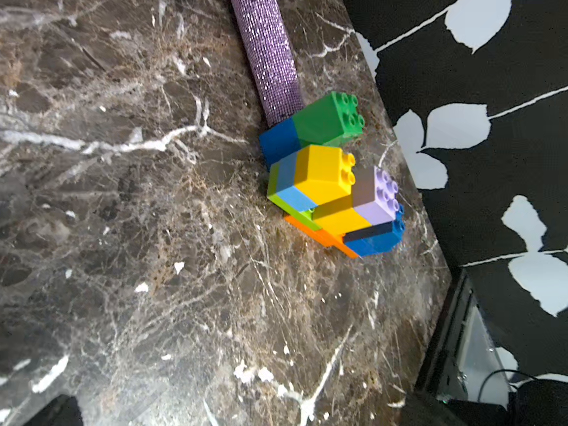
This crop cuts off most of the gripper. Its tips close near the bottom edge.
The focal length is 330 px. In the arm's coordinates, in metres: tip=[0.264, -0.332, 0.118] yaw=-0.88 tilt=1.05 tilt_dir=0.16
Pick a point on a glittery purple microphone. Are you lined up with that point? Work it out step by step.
Glittery purple microphone: at (258, 25)
Where the gripper would land if lowered vertically: (101, 387)
Error right in the picture ≈ 0.083 m
Error up in the picture ≈ 0.267 m
Picture right, in the arm's axes = (cos(yaw), sin(yaw)) = (cos(-0.88), sin(-0.88)) = (0.637, -0.771)
Picture up, in the arm's axes = (-sin(yaw), cos(yaw)) = (0.771, 0.637)
Move = error right · picture right + error up · picture up = 0.083 · (0.637, -0.771) + 0.267 · (0.771, 0.637) = (0.259, 0.106) m
New position = tip + move = (0.264, -0.332) + (0.259, 0.106) = (0.523, -0.226) m
Distance to move = √(0.259² + 0.106²) = 0.280 m
Lined up (within 0.02 m)? 0.280 ≥ 0.02, so no
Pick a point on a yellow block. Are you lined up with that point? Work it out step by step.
Yellow block: at (329, 178)
Where the gripper would land if lowered vertically: (101, 387)
Error right in the picture ≈ 0.122 m
Error up in the picture ≈ 0.127 m
Picture right, in the arm's axes = (cos(yaw), sin(yaw)) = (cos(-0.88), sin(-0.88)) = (0.637, -0.771)
Picture up, in the arm's axes = (-sin(yaw), cos(yaw)) = (0.771, 0.637)
Move = error right · picture right + error up · picture up = 0.122 · (0.637, -0.771) + 0.127 · (0.771, 0.637) = (0.176, -0.013) m
New position = tip + move = (0.264, -0.332) + (0.176, -0.013) = (0.440, -0.345) m
Distance to move = √(0.176² + (-0.013)²) = 0.176 m
Lined up (within 0.02 m)? 0.176 ≥ 0.02, so no
